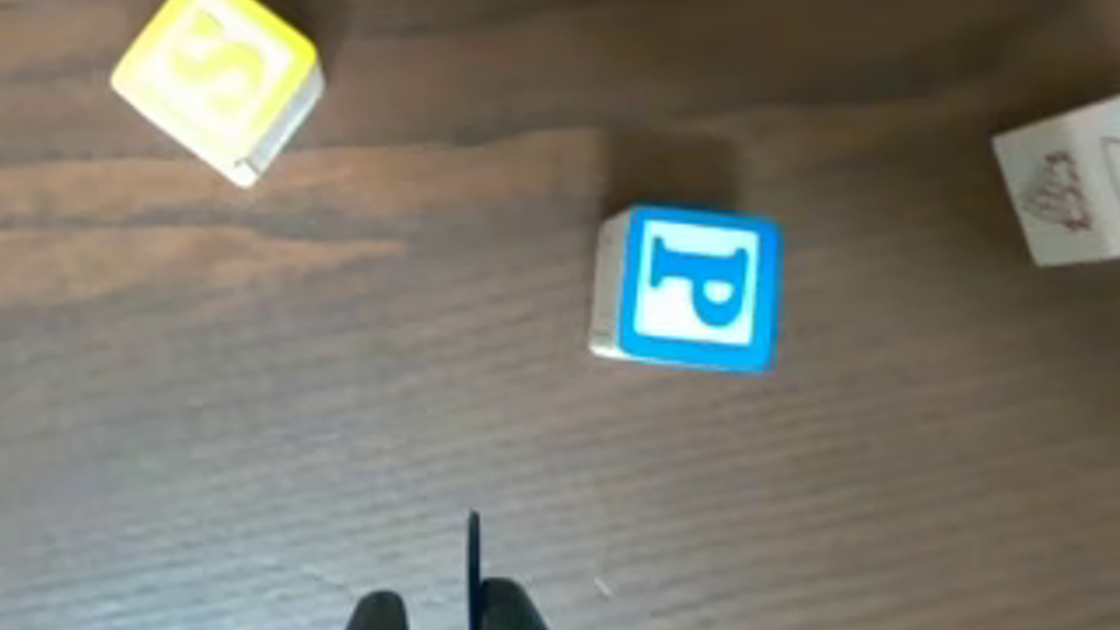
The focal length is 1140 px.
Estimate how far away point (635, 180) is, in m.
0.250
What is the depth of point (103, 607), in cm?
24.1
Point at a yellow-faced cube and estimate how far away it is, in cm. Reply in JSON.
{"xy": [222, 82], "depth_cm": 21.8}
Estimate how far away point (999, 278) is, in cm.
25.1
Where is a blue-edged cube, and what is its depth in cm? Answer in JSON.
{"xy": [687, 260], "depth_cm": 21.7}
